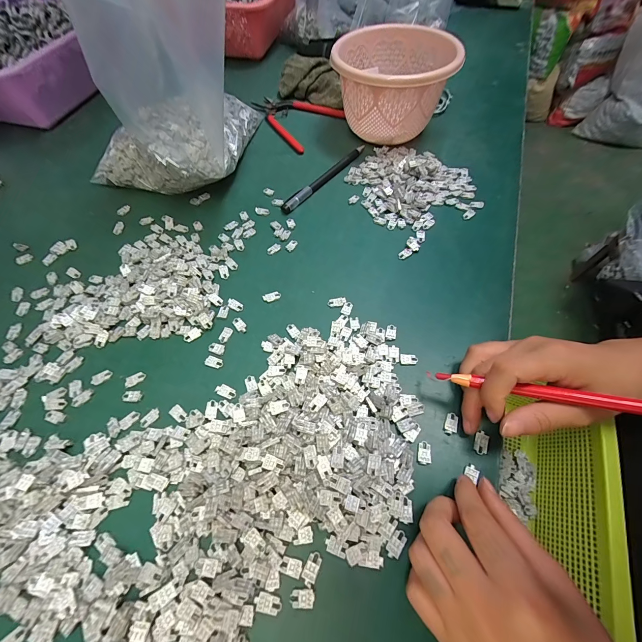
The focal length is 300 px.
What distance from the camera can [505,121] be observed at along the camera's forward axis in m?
0.42

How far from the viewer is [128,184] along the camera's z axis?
365 mm

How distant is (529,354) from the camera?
18.5 cm

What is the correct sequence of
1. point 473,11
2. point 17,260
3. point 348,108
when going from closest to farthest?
point 17,260 → point 348,108 → point 473,11

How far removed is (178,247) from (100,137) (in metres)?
0.28

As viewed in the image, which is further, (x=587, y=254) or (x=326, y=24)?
(x=587, y=254)

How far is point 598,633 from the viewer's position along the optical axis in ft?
0.43

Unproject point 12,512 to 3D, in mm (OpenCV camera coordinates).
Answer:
(-199, 123, 191)

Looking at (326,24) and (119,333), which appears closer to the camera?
(119,333)

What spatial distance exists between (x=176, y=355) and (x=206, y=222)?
164 mm

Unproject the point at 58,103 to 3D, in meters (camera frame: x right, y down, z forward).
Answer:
(-0.390, -0.324, 0.441)

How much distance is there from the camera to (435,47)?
369 mm

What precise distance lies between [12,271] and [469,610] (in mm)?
461

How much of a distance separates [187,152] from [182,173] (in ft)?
0.09

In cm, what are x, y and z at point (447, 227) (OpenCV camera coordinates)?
(13.7, -10.1, 32.0)

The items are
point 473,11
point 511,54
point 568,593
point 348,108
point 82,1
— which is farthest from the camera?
point 473,11

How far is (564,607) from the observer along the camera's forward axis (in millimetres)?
132

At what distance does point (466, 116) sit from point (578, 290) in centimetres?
107.0

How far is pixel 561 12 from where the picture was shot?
4.956 feet

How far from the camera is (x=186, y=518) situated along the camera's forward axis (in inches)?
7.56

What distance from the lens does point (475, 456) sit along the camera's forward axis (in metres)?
0.21

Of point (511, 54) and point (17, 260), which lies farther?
point (511, 54)

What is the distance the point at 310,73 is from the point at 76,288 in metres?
0.44
